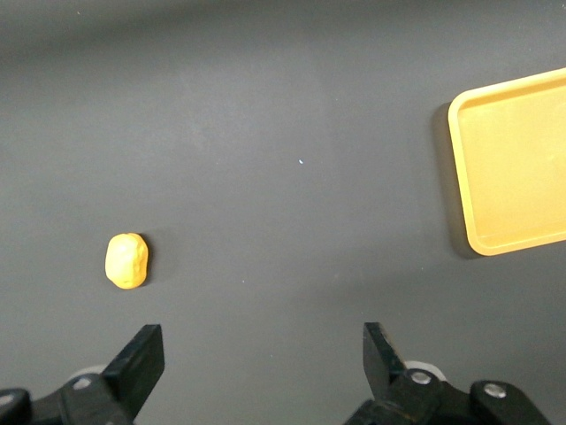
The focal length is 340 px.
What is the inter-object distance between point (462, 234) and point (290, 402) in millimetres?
424

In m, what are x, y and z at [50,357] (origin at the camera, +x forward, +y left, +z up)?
(0.614, 0.424, -0.254)

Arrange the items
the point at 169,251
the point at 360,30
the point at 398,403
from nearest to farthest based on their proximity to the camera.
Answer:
1. the point at 398,403
2. the point at 360,30
3. the point at 169,251

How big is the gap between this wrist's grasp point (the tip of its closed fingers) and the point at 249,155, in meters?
0.432

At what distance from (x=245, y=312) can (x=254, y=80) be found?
39.0cm

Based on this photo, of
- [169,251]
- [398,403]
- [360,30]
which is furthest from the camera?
[169,251]

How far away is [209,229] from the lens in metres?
0.579

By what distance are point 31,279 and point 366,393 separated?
0.627 metres

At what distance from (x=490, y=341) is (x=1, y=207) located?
877 mm

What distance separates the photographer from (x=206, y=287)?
1.943 feet

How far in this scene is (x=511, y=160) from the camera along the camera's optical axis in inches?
21.76

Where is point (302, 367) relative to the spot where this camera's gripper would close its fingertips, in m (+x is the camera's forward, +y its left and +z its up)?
(0.443, -0.041, -0.205)

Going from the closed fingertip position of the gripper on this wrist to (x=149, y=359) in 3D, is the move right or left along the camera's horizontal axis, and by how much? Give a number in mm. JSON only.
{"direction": "left", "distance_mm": 44}

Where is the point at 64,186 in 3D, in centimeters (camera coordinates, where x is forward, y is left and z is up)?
(57.4, 37.4, 5.1)

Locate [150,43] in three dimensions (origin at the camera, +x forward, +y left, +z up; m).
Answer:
(0.542, 0.215, 0.275)

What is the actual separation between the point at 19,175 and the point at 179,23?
36.9 centimetres

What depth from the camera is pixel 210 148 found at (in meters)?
0.562

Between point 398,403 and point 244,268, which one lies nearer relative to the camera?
point 398,403

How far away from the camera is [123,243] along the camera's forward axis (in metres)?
0.543

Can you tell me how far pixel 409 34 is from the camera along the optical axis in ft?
1.754

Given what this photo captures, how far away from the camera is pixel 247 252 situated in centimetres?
58.3

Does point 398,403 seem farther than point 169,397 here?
No

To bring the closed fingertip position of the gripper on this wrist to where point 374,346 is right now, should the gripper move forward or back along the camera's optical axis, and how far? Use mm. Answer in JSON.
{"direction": "back", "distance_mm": 34}

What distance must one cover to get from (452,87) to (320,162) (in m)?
0.241

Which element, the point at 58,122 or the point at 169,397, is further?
the point at 169,397

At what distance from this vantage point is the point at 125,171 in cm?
56.9

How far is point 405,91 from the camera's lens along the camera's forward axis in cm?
54.5
